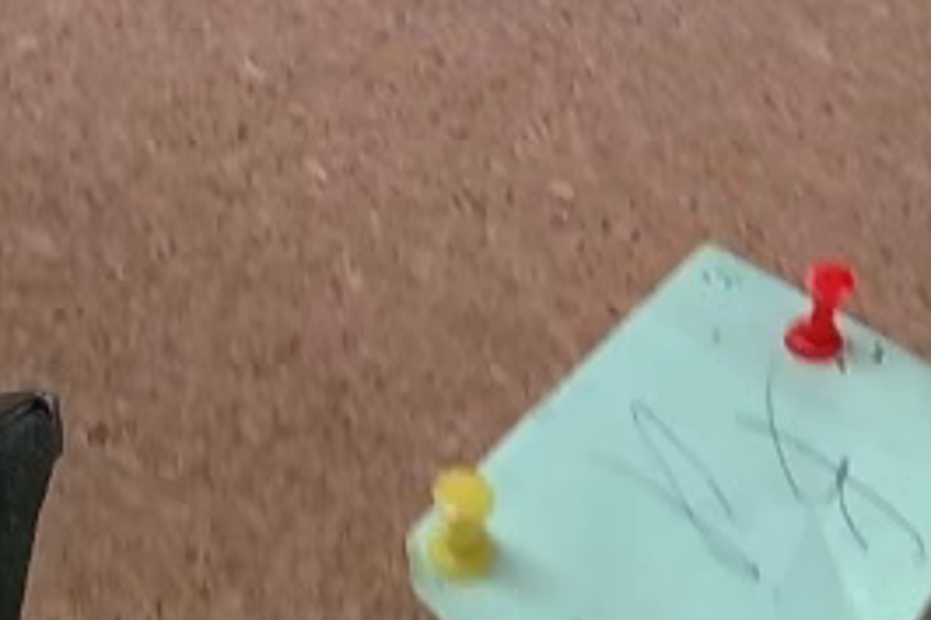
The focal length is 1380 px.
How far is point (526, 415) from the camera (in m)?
0.172
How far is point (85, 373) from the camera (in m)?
0.170
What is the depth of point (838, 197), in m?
0.208
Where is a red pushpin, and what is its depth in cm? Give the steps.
Location: (824, 310)
Edges: (811, 363), (826, 259)
Size in the image = sqrt((826 - 811)**2 + (363 - 259)**2) = 105 px
Actual size ~ 1.4 cm
Distance from the camera = focal length * actual size / size in the image = 1380 * 1.4 / 105 = 18.4 cm
